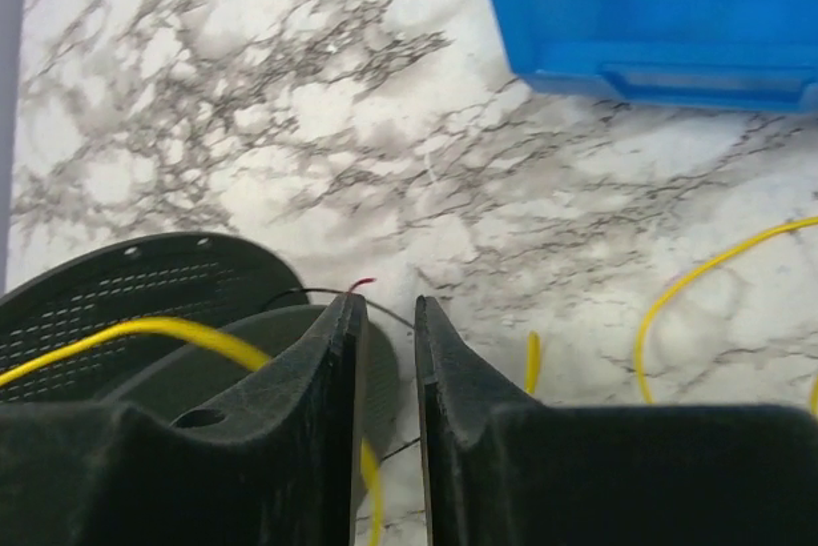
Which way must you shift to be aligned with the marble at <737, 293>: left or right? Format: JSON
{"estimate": "right"}
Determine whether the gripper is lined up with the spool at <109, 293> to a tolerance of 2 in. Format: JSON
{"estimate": false}
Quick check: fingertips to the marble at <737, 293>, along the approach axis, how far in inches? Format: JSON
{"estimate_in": 2.2}
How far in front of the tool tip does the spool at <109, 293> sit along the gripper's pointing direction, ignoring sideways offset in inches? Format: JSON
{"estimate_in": 1.4}
